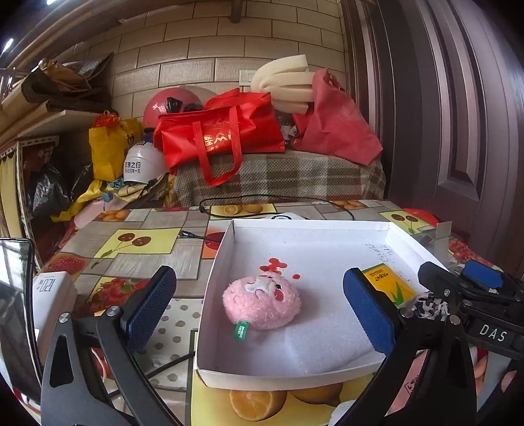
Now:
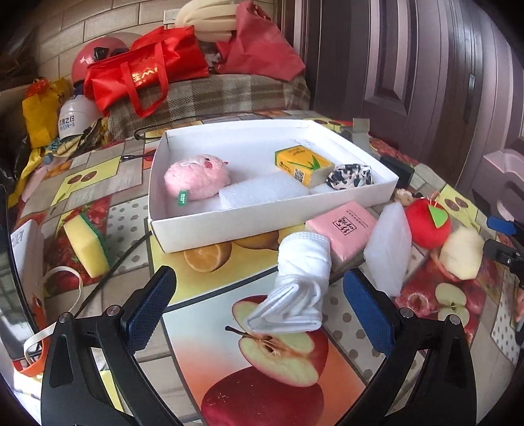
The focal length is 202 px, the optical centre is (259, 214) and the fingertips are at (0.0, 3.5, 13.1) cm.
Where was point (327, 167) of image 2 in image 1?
[411, 299]
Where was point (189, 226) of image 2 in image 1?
[244, 380]
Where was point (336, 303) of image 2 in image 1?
out of view
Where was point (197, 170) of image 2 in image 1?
[264, 303]
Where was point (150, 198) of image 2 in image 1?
[202, 324]
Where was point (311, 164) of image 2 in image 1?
[394, 296]
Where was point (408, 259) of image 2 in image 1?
out of view
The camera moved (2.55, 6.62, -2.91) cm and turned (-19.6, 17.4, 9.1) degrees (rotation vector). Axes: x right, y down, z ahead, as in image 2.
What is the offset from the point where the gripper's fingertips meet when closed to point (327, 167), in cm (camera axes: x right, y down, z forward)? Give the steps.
Same point in image 1: (411, 299)
Lens distortion: too large to triangulate
Depth ≈ 25.1 cm
Right of the camera ≈ 9.0 cm
Down from the camera ≈ -6.2 cm
From the fingertips = (right, down, depth) - fingertips = (9.0, -6.2, 25.1) - (0.0, 3.5, 13.1) = (9.0, -9.7, 12.0) cm
Between the fingers? no
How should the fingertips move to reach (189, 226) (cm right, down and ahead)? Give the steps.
Same point in image 1: (244, 380)
Lens distortion: too large to triangulate
Depth ≈ 15.7 cm
Right of the camera ≈ -5.7 cm
Down from the camera ≈ 1.0 cm
From the fingertips = (right, down, depth) - fingertips = (-5.7, 1.0, 15.7) - (0.0, 3.5, 13.1) = (-5.7, -2.5, 2.6) cm
Between the fingers? no
